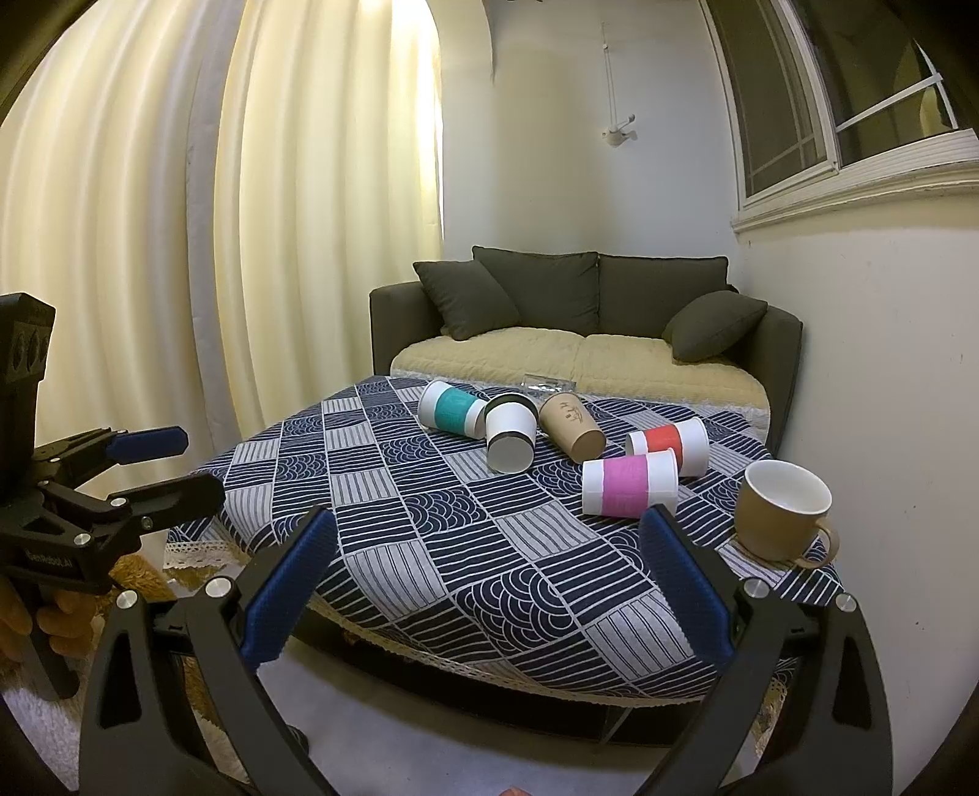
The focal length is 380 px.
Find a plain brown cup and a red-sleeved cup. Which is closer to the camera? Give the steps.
Plain brown cup: pixel (566, 418), depth ≈ 46.8 cm
Red-sleeved cup: pixel (684, 438), depth ≈ 38.7 cm
Compare the depths: 38.7 < 46.8
Answer: red-sleeved cup
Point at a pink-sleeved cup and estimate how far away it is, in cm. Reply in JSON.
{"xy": [617, 487], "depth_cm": 32.9}
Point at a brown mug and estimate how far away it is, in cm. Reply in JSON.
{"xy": [780, 529], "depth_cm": 23.7}
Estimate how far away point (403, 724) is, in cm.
44.2
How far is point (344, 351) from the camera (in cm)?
134.0
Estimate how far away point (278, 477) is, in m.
0.43
